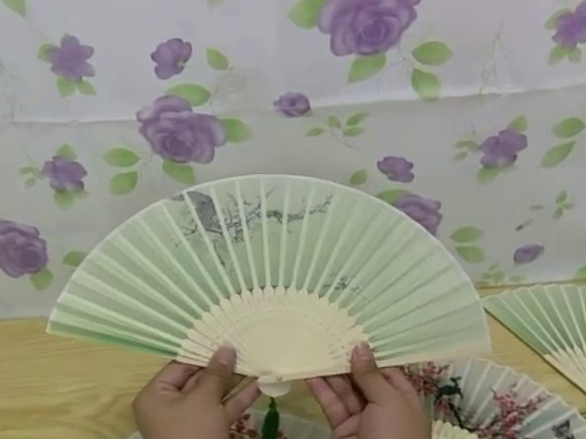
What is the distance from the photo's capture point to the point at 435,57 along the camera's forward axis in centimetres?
57.7

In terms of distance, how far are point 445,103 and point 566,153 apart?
0.15 meters

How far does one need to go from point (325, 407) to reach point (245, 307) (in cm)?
11.4

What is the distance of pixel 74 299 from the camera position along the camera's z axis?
1.544ft

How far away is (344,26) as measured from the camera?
21.80 inches

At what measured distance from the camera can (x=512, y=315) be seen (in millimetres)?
722

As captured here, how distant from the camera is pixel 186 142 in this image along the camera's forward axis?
2.040ft

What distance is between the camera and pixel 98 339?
1.576 ft

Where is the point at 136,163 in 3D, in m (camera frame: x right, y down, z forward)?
(-0.160, -0.063, 0.628)

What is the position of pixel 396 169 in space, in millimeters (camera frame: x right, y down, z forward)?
(110, -58, 661)

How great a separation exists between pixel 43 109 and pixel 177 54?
14.7 cm

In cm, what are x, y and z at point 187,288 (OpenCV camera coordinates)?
(-8.8, 6.4, 50.3)

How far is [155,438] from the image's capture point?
0.44 meters

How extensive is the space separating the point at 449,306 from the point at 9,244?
1.604ft

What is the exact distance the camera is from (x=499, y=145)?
24.97 inches

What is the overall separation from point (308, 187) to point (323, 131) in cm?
12.1

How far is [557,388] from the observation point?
63.7cm
